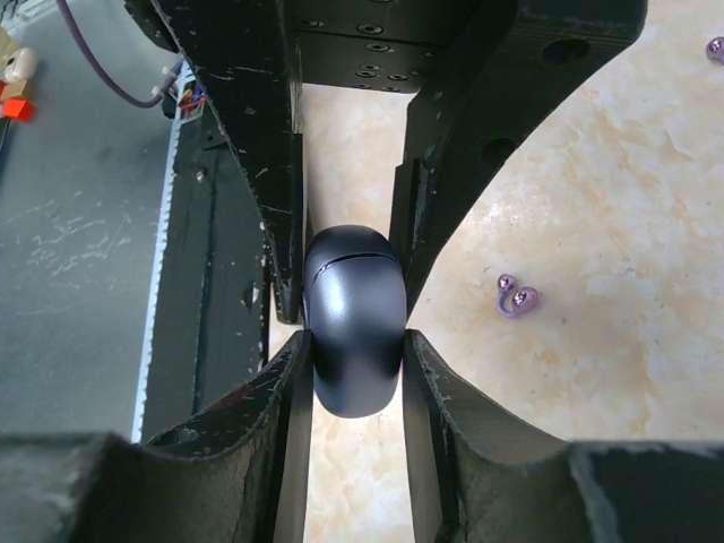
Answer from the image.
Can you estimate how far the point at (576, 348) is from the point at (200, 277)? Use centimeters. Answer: 31.3 centimeters
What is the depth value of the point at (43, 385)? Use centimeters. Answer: 48.2 centimeters
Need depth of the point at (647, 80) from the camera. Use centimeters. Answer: 33.2 centimeters
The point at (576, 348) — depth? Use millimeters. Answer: 296 millimeters
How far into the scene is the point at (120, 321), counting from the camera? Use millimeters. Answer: 465 millimeters
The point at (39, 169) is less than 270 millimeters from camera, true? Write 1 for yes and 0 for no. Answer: 0
